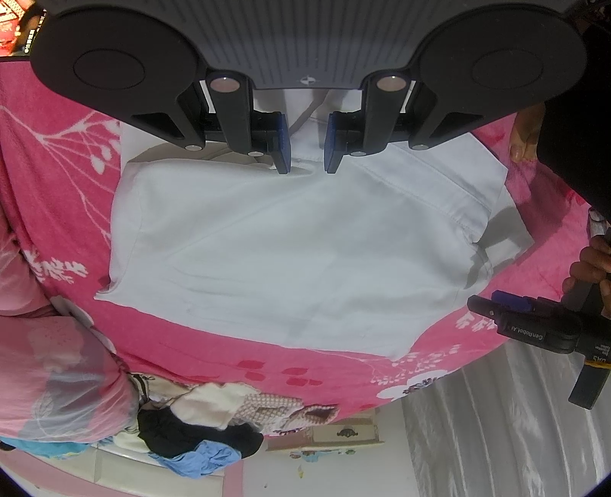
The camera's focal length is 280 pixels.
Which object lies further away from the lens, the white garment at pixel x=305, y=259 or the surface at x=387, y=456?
the surface at x=387, y=456
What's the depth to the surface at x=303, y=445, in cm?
approx. 109.1 centimetres
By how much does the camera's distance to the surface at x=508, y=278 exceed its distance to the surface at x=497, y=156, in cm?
approx. 12.4 centimetres
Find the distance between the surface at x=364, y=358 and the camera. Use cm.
approx. 46.6 centimetres
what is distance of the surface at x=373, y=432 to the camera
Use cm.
approx. 133.7 centimetres
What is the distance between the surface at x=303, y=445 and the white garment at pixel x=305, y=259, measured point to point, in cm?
approx. 128.7 centimetres
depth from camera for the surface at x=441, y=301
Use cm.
approx. 32.3 centimetres
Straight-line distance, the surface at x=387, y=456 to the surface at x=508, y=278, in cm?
approx. 159.2 centimetres
